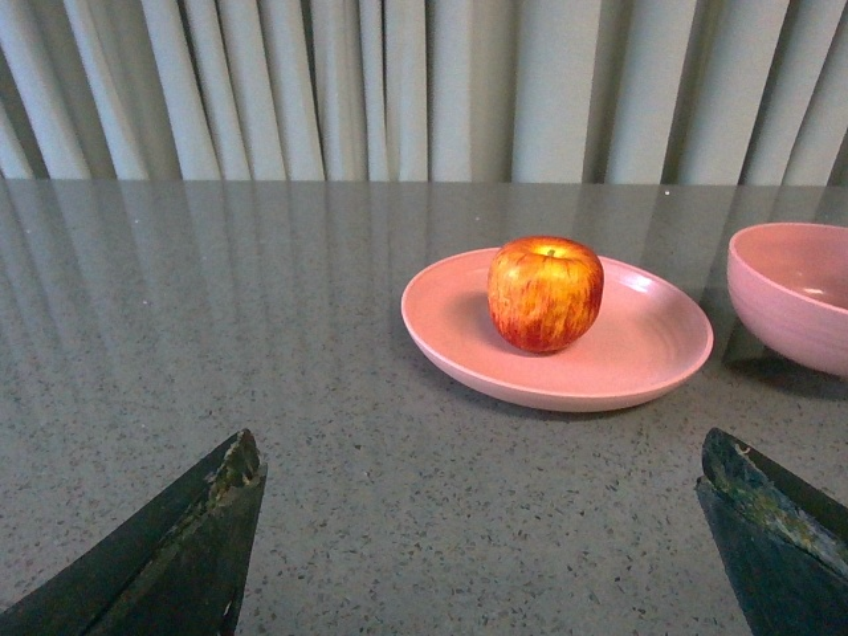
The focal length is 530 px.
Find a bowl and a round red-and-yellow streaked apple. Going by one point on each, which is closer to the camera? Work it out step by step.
Bowl: at (787, 268), depth ≈ 37.1 cm
Round red-and-yellow streaked apple: at (546, 278), depth ≈ 29.3 cm
Comparison: 29.3 < 37.1
Closer: round red-and-yellow streaked apple
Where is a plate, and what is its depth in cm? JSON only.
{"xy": [649, 338], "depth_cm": 34.3}
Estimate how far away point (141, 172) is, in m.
0.711
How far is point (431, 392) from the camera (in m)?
0.300
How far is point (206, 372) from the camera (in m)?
0.318
